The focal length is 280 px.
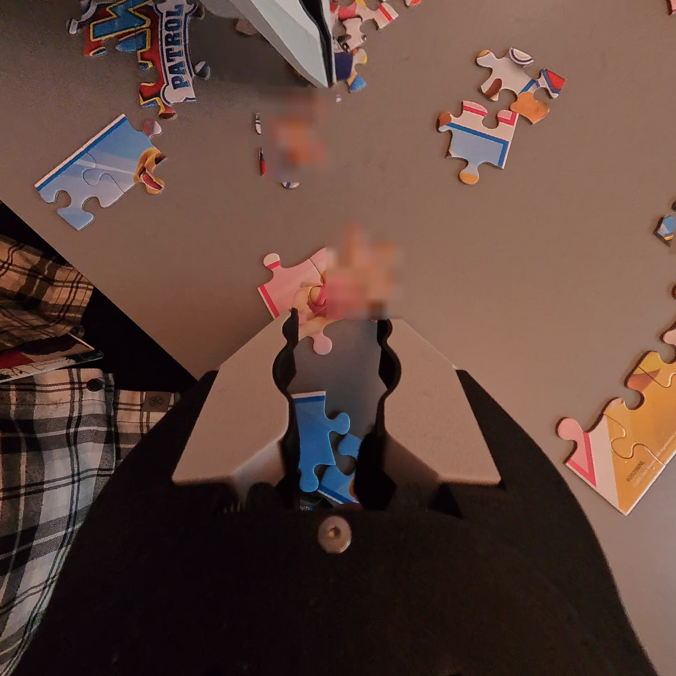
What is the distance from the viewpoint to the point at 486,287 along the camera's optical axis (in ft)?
0.513

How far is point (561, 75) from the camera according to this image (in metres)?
0.167

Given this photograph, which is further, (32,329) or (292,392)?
(32,329)

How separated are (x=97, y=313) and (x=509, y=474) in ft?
1.107

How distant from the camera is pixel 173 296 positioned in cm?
15.8

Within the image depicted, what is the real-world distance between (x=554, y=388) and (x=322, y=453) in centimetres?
12.8

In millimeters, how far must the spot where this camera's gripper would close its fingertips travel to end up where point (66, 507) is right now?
247

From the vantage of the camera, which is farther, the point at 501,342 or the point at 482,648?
the point at 501,342

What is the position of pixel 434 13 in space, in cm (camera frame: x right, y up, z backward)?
(5.9, 19.7, -17.3)

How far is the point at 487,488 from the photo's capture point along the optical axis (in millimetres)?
61

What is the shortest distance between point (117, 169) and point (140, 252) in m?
0.053

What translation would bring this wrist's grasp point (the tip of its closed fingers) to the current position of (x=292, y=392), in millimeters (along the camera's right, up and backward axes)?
(-25, -44, 0)

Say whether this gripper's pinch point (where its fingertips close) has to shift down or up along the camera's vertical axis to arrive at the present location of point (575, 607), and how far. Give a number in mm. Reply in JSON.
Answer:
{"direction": "down", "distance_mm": 57}

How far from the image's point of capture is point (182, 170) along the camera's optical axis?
165 millimetres

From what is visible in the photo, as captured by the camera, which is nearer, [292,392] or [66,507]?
[292,392]

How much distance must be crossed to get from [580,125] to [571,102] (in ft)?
0.050

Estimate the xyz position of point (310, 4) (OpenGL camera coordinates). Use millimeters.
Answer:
(-13, 160, -136)

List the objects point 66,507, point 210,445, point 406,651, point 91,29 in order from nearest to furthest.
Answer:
1. point 406,651
2. point 210,445
3. point 91,29
4. point 66,507

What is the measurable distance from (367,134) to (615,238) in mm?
151

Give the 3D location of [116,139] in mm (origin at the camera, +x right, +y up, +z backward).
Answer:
(-130, 116, -167)

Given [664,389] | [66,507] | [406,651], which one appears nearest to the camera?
[406,651]

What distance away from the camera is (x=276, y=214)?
16.2cm

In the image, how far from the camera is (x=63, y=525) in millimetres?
204

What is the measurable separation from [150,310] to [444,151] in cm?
19.0

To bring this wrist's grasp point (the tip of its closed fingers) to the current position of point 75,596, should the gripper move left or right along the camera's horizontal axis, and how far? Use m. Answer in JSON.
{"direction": "left", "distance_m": 0.042}

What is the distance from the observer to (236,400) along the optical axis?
3.19 inches

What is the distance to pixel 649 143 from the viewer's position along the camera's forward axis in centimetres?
16.2
